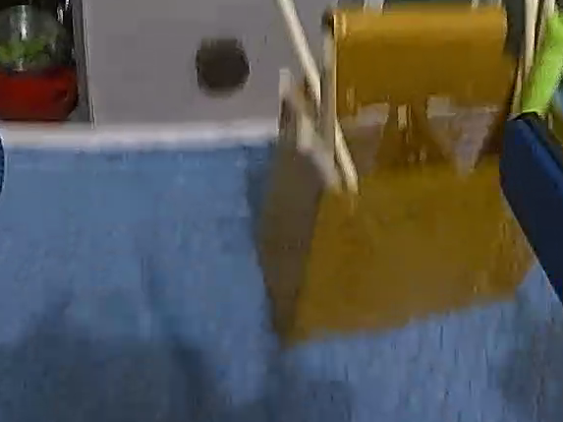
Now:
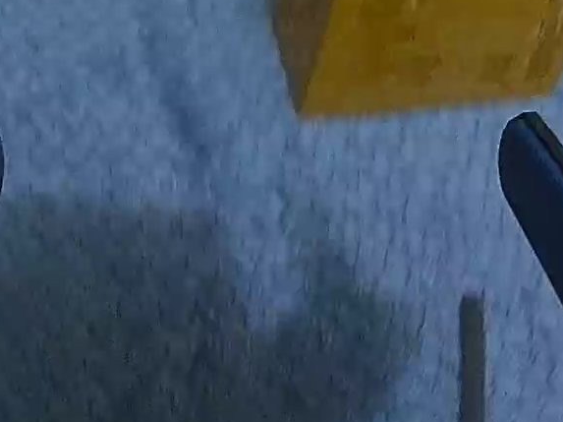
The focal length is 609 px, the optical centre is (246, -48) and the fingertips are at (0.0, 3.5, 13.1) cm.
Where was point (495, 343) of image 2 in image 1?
out of view
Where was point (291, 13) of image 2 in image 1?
[274, 248]
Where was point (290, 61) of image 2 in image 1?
[274, 290]
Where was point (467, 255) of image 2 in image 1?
out of view
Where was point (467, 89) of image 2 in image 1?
[432, 304]
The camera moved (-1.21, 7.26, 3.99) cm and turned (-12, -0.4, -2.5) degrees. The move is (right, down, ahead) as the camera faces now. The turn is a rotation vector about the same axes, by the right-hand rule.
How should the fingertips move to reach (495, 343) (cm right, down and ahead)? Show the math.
Same point in image 1: out of view, so can't triangulate
Depth ~ 18.8 cm
Right of the camera ~ 9.8 cm
Down from the camera ~ 15.3 cm
From the fingertips = (right, down, depth) - fingertips = (9.8, 15.3, 18.8) - (0.0, 3.5, 13.1) = (9.8, 11.8, 5.7) cm
Would the fingertips close on that exact spot? no
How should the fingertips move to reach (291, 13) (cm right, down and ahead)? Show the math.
Same point in image 1: (274, 248)
Lens distortion: too large to triangulate
Depth ~ 29.8 cm
Right of the camera = (x - centre x) * depth / focal length = (291 - 246) * 29.8 / 609 = 2.2 cm
Down from the camera = (y - centre y) * depth / focal length = (13 - (-48)) * 29.8 / 609 = 3.0 cm
From the fingertips = (right, down, depth) - fingertips = (2.2, 3.0, 29.8) - (0.0, 3.5, 13.1) = (2.2, -0.5, 16.7) cm
Would the fingertips close on that exact spot? no
